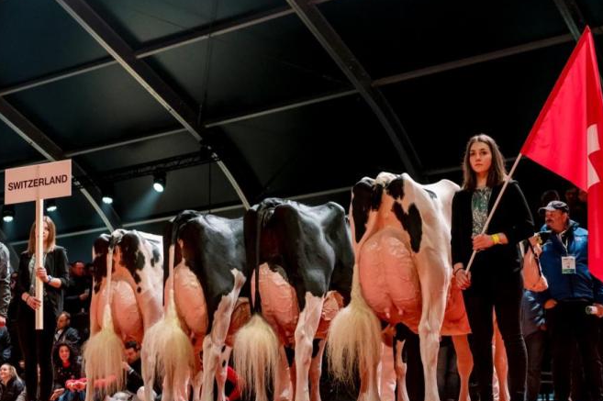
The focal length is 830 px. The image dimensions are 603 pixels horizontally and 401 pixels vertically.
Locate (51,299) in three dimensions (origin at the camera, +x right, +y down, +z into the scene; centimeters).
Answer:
(-249, 99, 824)

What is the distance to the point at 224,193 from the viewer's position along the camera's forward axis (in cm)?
1654

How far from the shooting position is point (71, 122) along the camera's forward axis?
52.0 ft

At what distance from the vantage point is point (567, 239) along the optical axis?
755cm

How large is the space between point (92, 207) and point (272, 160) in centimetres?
487

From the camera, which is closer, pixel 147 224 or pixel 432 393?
pixel 432 393

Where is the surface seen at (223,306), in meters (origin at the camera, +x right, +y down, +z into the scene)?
(-0.71, 0.96, 7.52)

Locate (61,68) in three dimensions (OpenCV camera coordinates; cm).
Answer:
(-422, -233, 1462)

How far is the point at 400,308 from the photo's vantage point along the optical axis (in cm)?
654

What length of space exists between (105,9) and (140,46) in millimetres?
872

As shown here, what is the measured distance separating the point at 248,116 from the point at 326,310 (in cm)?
754

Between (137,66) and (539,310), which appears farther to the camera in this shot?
(137,66)

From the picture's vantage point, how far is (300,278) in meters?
7.05

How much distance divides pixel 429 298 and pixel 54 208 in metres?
11.9

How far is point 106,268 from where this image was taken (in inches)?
332

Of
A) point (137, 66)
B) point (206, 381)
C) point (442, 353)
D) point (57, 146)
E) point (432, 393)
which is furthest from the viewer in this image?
point (57, 146)

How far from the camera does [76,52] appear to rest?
1419 cm

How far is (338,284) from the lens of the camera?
7.48m

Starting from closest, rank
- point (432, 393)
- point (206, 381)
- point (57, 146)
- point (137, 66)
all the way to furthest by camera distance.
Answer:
point (432, 393), point (206, 381), point (137, 66), point (57, 146)

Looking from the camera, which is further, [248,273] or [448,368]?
[448,368]

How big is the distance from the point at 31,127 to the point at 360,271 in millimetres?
11178

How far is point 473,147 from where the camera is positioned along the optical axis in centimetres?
614

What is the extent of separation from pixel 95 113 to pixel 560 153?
10999 mm
